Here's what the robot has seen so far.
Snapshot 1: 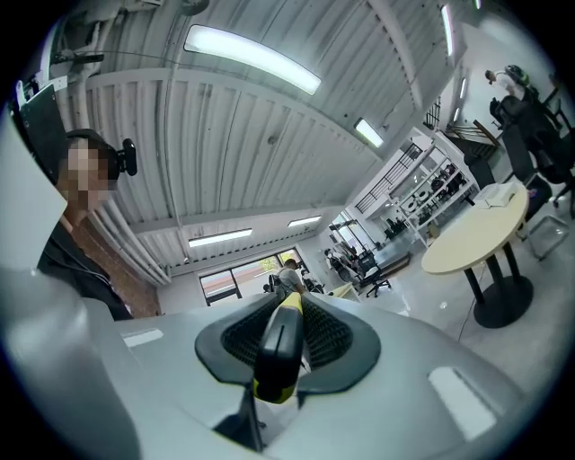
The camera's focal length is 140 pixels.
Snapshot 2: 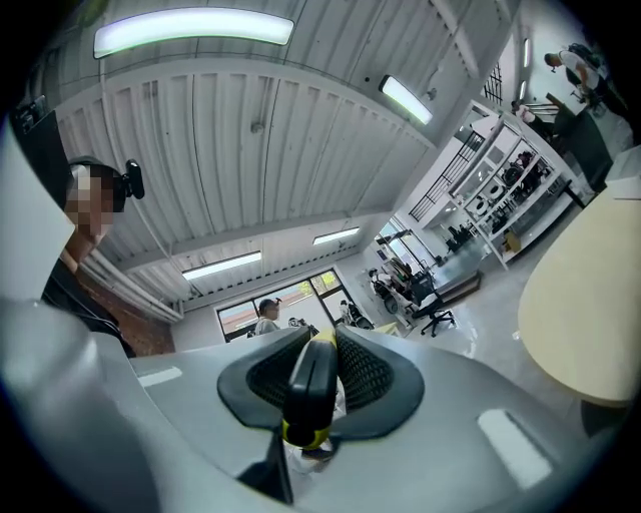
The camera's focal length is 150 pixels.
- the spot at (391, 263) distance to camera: 5.06 m
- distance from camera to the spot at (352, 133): 1.69 m
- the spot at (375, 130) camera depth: 1.78 m
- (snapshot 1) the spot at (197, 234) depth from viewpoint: 2.41 m
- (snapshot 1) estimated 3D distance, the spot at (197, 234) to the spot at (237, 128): 2.10 m
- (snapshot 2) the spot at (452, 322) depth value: 1.93 m
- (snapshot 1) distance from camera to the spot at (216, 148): 1.39 m
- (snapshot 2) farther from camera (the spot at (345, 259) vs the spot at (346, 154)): the spot at (345, 259)
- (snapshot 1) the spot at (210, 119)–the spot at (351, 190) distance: 4.56 m
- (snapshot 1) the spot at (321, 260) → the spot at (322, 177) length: 2.99 m
